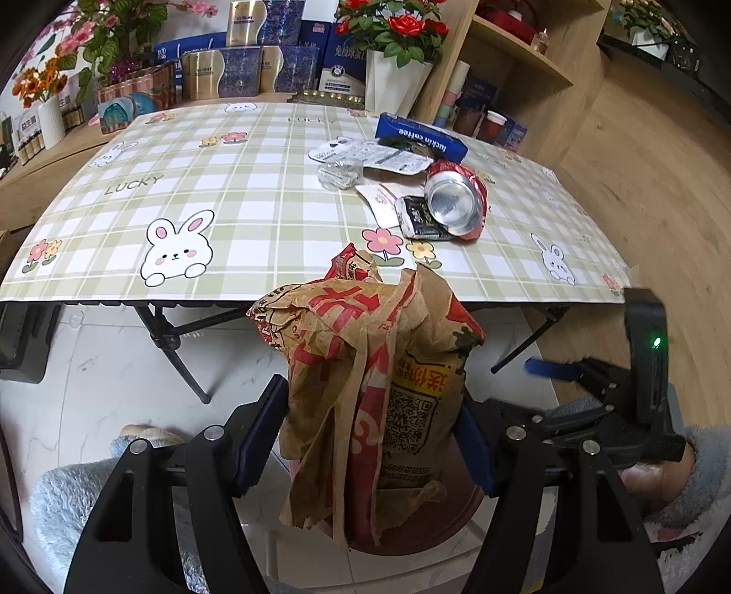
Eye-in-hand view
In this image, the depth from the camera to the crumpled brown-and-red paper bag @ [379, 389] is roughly 8.2 centimeters.
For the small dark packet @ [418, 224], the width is 5.6 centimeters.
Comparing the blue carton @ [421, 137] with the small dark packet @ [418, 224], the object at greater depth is the blue carton.
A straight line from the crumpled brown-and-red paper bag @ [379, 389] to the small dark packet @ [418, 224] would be 22.3 centimeters long.
